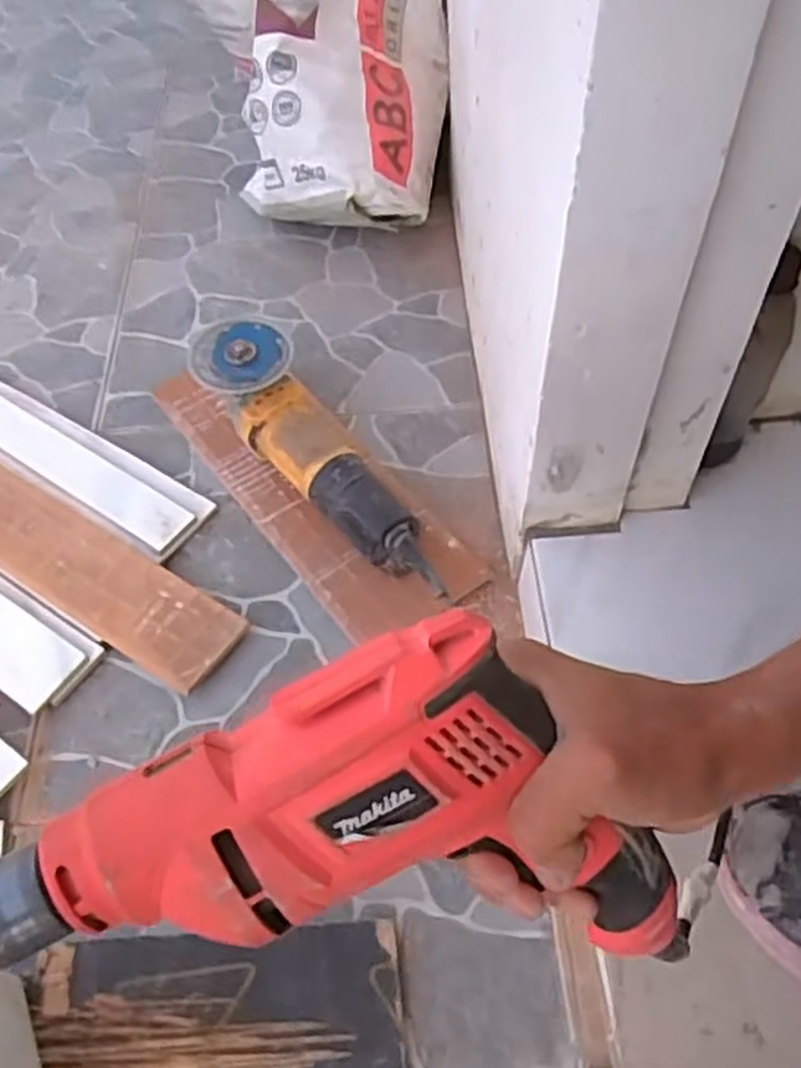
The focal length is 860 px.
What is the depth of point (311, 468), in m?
0.721
